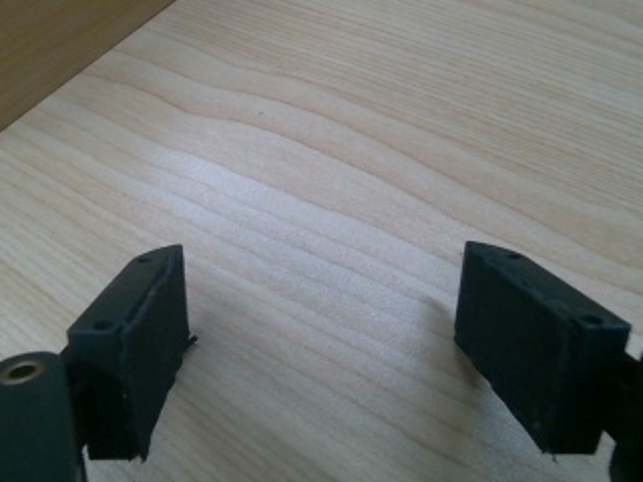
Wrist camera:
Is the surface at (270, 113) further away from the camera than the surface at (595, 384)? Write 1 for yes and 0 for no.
1
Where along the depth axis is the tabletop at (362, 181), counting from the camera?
Estimated at 129 mm.
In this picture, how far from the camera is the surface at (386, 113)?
144 mm.
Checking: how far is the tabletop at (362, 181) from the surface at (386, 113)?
Roughly 30 mm in a straight line.
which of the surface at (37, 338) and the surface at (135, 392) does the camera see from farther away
The surface at (37, 338).
